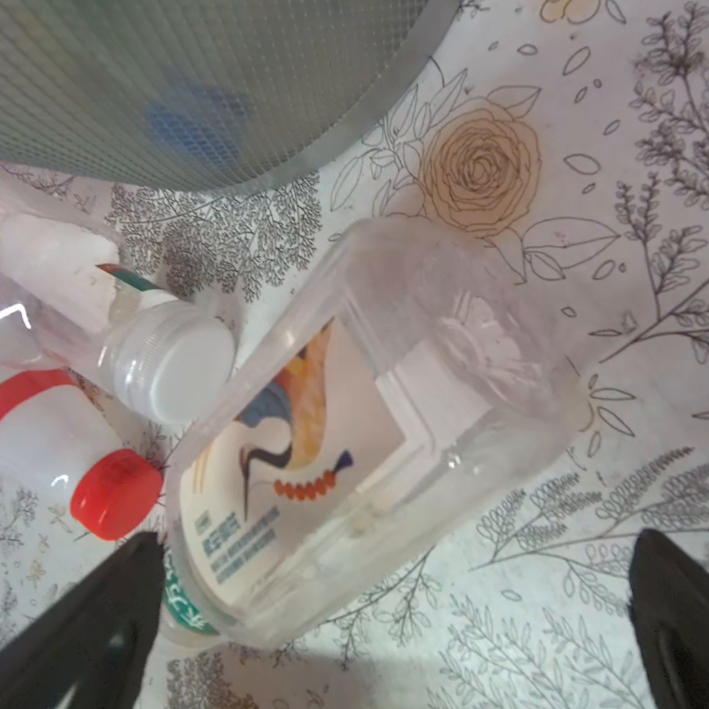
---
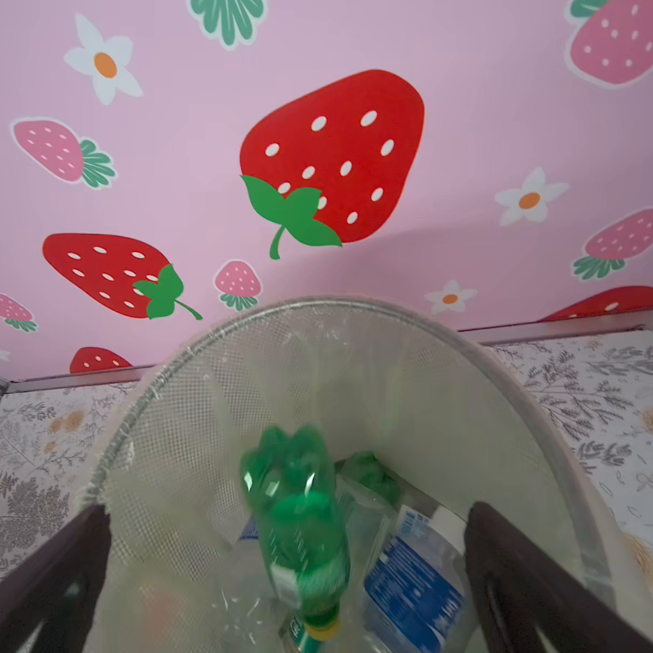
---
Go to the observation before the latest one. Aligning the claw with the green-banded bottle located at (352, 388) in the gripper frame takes 7 mm left and 32 mm up.
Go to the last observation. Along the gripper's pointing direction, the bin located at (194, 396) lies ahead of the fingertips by 162 mm.
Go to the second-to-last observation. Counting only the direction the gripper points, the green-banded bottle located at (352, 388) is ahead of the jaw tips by 10 mm.
